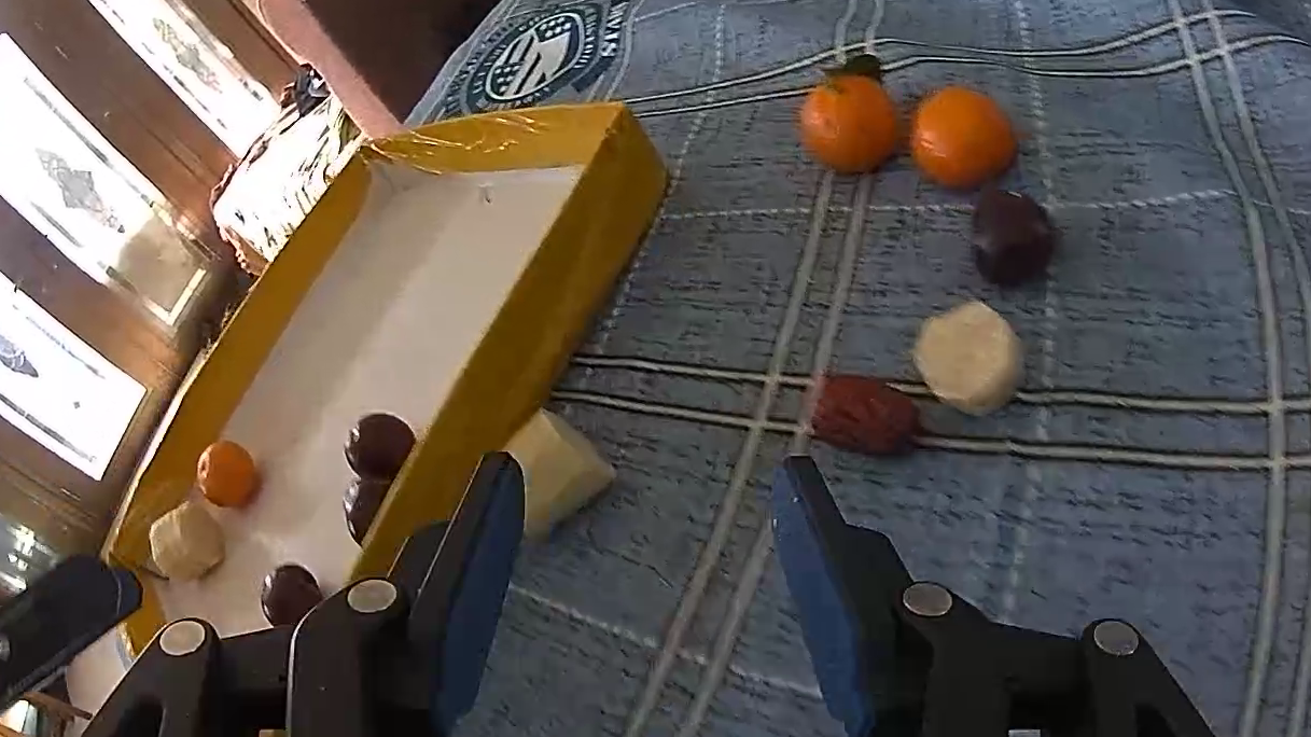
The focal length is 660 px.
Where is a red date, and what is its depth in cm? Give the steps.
Position in the image: (866, 414)
Opposite edges: (859, 452), (874, 377)
Apparent size = √((874 − 859)² + (452 − 377)²) = 76 px
True size ≈ 2.0 cm
Depth = focal length × true size / apparent size = 660 × 2.0 / 76 = 17.4 cm
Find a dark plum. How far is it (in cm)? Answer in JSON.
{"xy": [1012, 236], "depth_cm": 16.8}
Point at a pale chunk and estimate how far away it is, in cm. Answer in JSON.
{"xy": [968, 358], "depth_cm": 15.7}
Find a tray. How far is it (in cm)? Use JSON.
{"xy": [546, 245], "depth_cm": 22.9}
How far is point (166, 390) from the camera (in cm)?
251.8
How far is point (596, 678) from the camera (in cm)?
16.7
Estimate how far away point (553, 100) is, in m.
0.388
